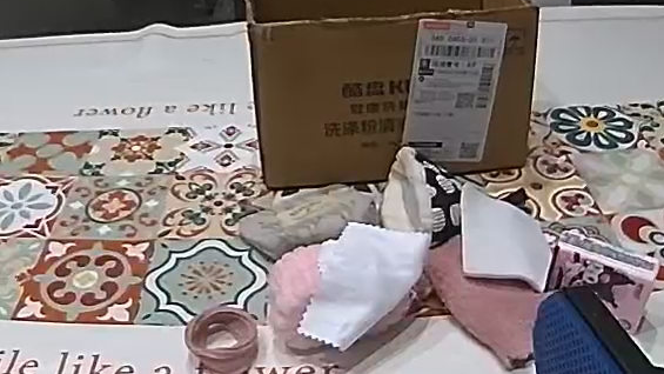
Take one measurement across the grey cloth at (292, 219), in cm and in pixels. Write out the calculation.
True size: about 10.5 cm
Opposite edges: (241, 239), (371, 190)
Size in the image = sqrt((371 - 241)^2 + (239 - 190)^2) = 139 px
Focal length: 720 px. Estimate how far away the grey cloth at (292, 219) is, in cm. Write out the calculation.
Distance from the camera = focal length * true size / size in the image = 720 * 10.5 / 139 = 54.4 cm
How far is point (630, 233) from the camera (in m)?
0.499
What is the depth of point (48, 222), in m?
0.597
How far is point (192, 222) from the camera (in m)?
0.583
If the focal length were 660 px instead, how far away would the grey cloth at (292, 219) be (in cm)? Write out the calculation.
Distance from the camera = focal length * true size / size in the image = 660 * 10.5 / 139 = 49.9 cm
